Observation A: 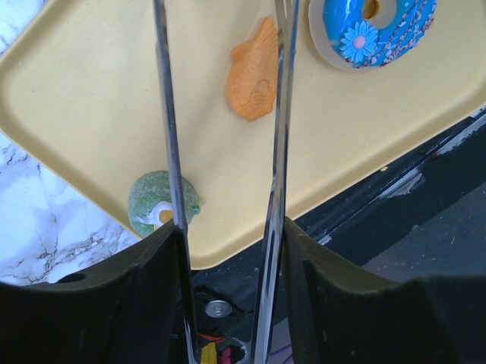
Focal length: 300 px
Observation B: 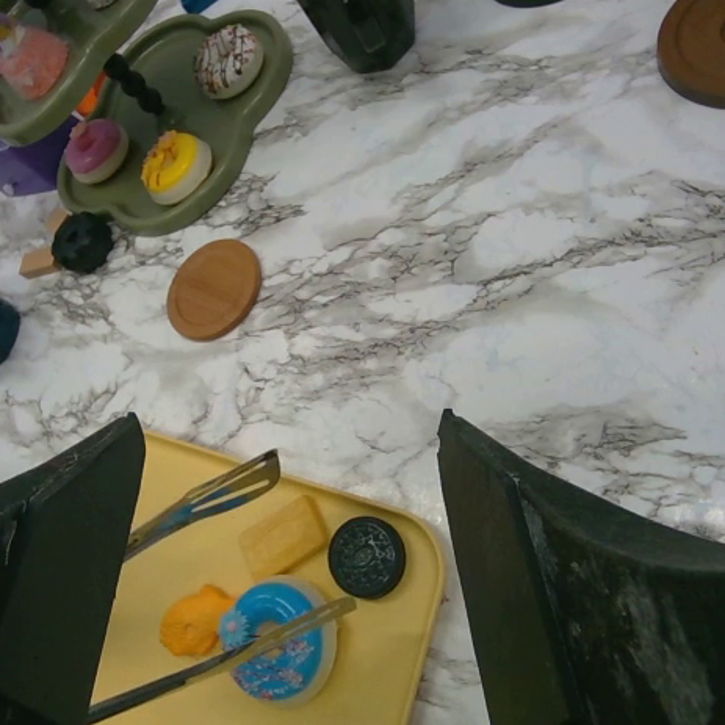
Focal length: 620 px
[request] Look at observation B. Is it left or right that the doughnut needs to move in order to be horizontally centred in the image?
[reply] Right
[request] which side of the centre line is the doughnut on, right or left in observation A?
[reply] Right
